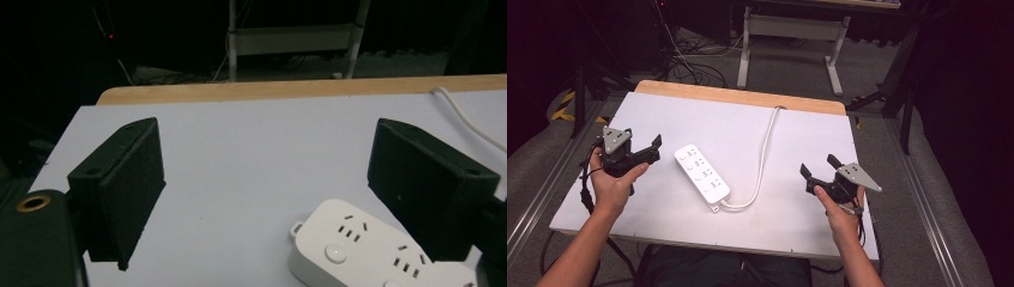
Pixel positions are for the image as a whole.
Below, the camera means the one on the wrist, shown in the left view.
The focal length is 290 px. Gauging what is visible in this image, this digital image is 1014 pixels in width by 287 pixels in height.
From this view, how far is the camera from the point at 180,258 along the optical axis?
0.228 metres

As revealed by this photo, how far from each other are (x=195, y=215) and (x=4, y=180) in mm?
1341

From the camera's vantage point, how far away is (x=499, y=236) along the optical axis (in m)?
0.070

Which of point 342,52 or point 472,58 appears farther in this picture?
point 342,52

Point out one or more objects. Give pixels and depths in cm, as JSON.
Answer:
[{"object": "strip", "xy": [369, 259], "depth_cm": 20.1}]

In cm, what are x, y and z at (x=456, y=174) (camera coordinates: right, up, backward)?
(5.3, -0.8, -7.6)

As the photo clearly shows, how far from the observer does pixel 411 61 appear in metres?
2.525

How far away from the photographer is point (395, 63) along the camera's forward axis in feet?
8.176

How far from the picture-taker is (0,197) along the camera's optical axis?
1093 mm

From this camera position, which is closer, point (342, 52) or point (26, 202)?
point (26, 202)

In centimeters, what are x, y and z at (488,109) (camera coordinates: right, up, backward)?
(35.1, 5.0, -43.7)

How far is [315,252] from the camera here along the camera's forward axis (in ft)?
0.669

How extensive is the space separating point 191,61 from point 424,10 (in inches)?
77.96

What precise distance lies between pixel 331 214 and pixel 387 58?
270.8cm

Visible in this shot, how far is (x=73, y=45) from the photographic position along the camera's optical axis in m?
1.176

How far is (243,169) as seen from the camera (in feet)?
1.036

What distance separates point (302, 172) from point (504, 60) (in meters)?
1.492

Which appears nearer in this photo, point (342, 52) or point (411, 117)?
point (411, 117)
